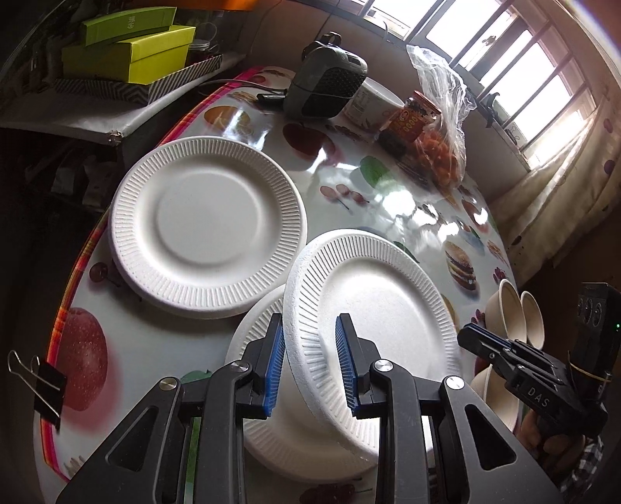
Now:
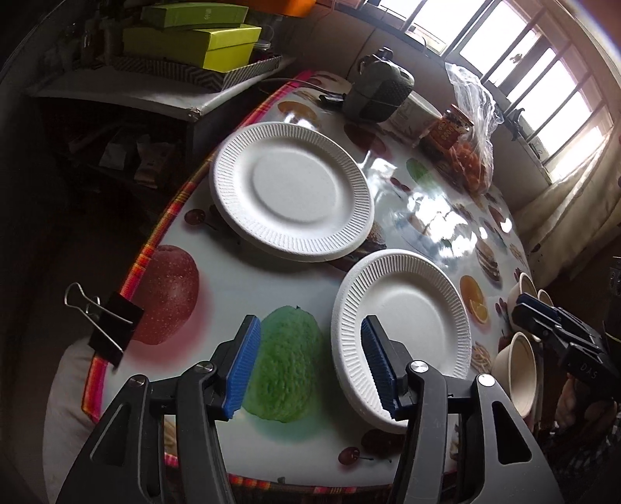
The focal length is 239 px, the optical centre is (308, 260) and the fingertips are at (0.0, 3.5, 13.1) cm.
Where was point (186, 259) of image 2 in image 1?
[93, 323]
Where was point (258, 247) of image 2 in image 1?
[158, 307]
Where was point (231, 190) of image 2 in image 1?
[130, 237]
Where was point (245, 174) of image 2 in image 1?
[147, 213]
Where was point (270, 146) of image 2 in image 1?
[180, 170]
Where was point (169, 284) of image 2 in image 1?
[82, 350]
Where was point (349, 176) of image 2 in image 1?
[276, 194]
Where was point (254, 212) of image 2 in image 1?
[155, 262]
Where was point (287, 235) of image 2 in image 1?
[193, 286]
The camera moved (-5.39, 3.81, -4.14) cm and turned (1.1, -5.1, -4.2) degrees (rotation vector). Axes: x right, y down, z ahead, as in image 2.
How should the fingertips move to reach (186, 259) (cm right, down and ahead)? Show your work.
Same point in image 1: (93, 323)
Lens distortion: too large to triangulate
Depth by eye ≈ 17.1 cm
Right of the camera ≈ -9.7 cm
Down from the camera ≈ -0.1 cm
From the fingertips = (right, down, depth) - fingertips = (-9.7, -0.1, 17.1) - (0.0, 3.5, 13.1) = (-9.7, -3.6, 4.0) cm
Would closing now pinch that exact spot? no
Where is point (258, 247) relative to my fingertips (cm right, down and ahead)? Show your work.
Same point in image 1: (158, 307)
Lens distortion: too large to triangulate
Depth by eye ≈ 19.1 cm
Right of the camera = (x - centre x) * depth / focal length = (258 - 308) * 19.1 / 239 = -4.0 cm
Down from the camera = (y - centre y) * depth / focal length = (247 - 260) * 19.1 / 239 = -1.0 cm
From the fingertips = (right, down, depth) - fingertips = (-4.0, -1.0, 19.1) - (0.0, 3.5, 13.1) = (-4.0, -4.5, 6.0) cm
Would closing now pinch that exact spot? no
